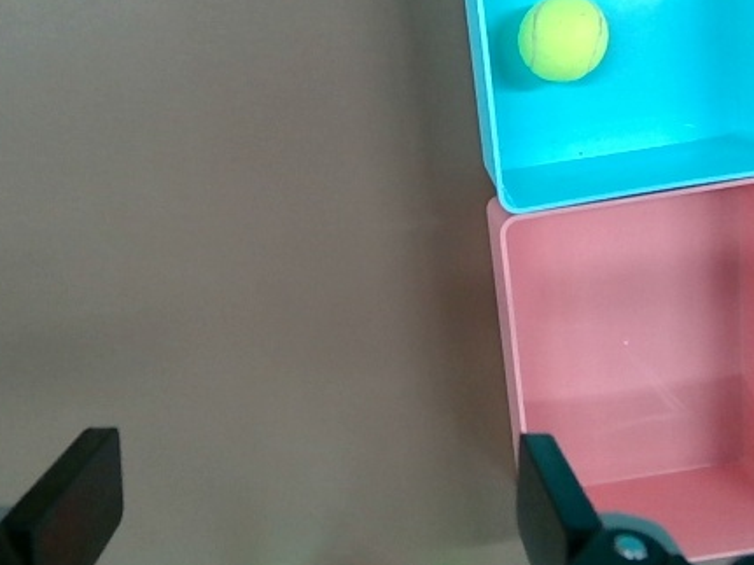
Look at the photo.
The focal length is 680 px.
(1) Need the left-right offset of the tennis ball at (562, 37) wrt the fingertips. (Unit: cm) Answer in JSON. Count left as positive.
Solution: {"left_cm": -15.4}
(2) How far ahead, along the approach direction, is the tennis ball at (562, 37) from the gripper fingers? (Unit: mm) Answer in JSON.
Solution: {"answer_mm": 345}
